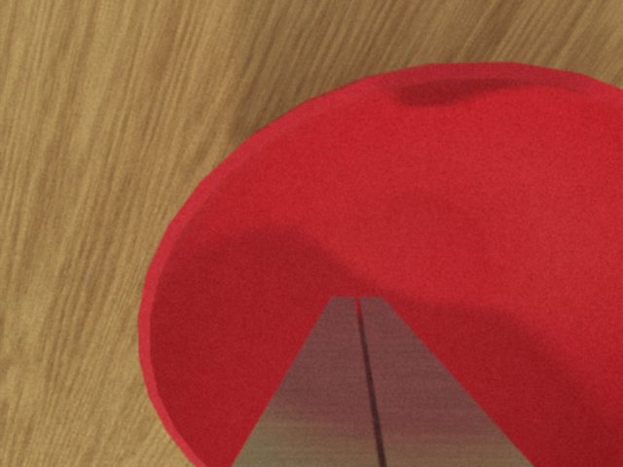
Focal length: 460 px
Measured from the camera, the bowl near (420,231) is 16 centimetres away.
The nearer to the camera, of the spot at pixel (412,22) and the spot at pixel (479,251), is the spot at pixel (412,22).
The depth at the spot at pixel (584,220) is 14 centimetres.
In this image, the depth of the spot at pixel (455,350) is roughly 18 centimetres.
In this image, the depth of the spot at pixel (49,15) is roughly 13 centimetres.
